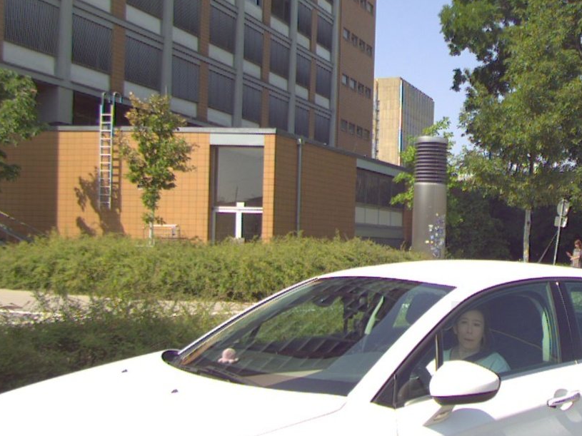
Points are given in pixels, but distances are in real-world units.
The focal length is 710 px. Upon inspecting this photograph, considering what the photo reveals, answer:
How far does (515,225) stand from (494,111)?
31.3 metres

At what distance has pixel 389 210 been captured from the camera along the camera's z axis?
111ft

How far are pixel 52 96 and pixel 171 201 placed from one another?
9.61m

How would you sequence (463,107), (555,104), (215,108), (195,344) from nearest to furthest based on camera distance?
(195,344) → (555,104) → (463,107) → (215,108)

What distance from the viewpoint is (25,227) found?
28.6 metres

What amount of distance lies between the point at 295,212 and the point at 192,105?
17.2 m

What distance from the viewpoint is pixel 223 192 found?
87.8 feet

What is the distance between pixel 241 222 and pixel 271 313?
71.5 feet

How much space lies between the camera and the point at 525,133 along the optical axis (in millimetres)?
11795

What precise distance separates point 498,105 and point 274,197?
44.1 ft

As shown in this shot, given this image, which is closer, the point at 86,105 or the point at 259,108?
the point at 86,105

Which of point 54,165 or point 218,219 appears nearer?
point 218,219

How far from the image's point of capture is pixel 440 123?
2350 cm

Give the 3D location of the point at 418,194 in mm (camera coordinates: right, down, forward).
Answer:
(3544, -628, 19290)

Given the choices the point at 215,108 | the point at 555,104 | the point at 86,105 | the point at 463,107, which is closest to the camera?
the point at 555,104

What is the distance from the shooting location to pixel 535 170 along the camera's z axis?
12428 millimetres

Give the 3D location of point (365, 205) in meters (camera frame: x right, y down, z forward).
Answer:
(3.35, -0.52, 31.52)

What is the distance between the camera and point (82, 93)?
34.0 metres

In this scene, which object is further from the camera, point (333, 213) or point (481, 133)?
point (333, 213)

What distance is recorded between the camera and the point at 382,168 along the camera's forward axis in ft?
107

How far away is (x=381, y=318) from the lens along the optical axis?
434 cm

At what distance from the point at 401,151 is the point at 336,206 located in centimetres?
539

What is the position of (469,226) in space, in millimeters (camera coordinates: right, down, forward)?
(9892, 419, 38343)
